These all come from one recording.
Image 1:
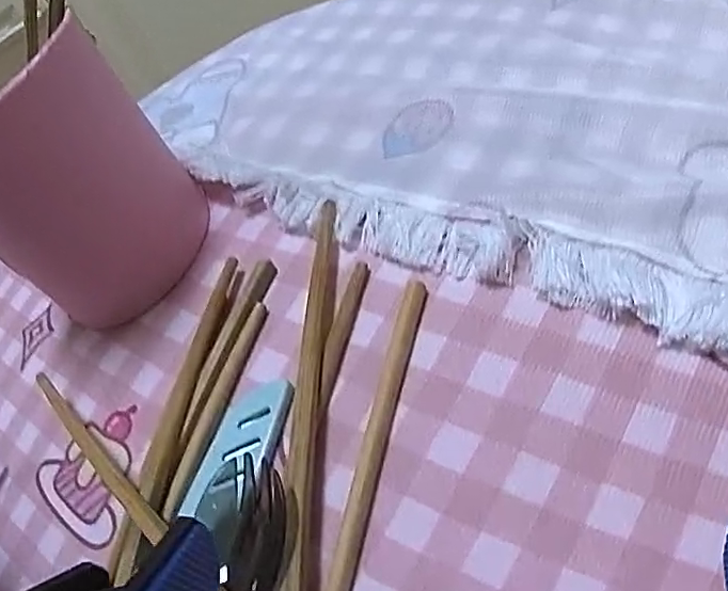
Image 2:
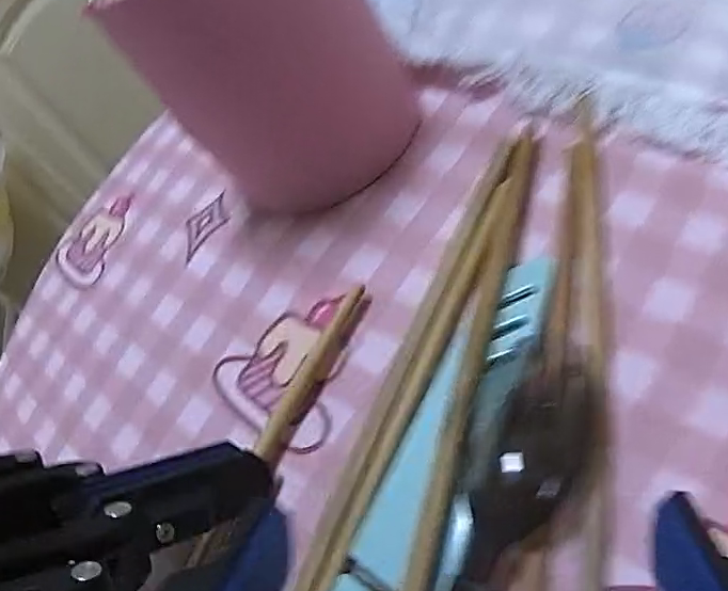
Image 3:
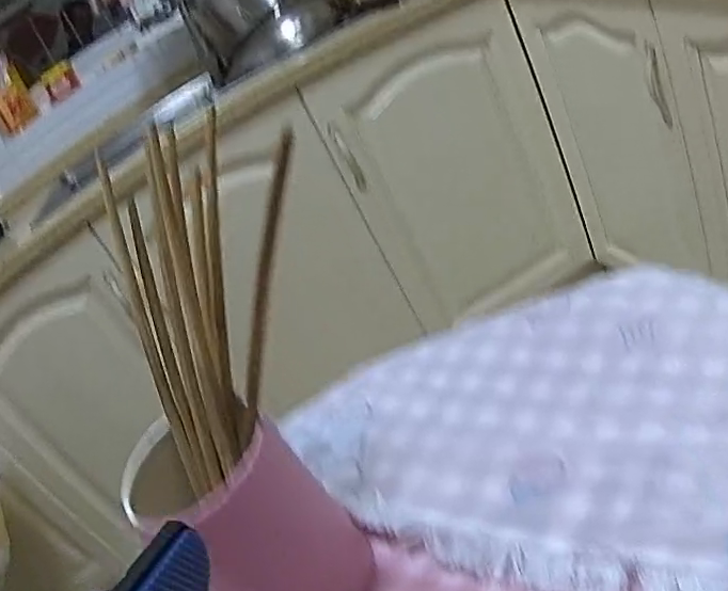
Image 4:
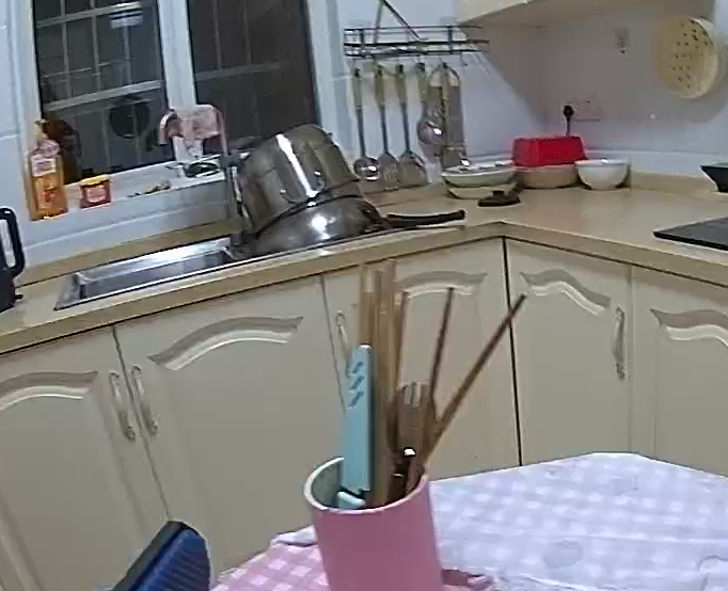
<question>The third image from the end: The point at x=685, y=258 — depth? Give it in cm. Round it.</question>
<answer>The point at x=685, y=258 sits about 17 cm away.</answer>
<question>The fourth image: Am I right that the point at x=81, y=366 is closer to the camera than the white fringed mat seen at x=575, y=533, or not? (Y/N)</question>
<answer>N</answer>
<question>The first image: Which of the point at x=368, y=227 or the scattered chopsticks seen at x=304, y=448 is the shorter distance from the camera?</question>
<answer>It's the scattered chopsticks seen at x=304, y=448.</answer>
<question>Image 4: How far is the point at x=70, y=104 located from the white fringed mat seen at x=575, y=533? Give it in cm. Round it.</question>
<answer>172 cm</answer>
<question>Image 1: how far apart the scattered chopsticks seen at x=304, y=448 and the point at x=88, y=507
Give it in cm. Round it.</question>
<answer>roughly 9 cm</answer>
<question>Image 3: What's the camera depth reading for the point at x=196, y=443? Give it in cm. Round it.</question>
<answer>Depth: 31 cm.</answer>
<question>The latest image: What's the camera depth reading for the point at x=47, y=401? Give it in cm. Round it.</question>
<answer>Roughly 116 cm from the viewpoint.</answer>
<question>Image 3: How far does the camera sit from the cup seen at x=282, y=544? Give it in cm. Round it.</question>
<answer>It's 27 cm away.</answer>
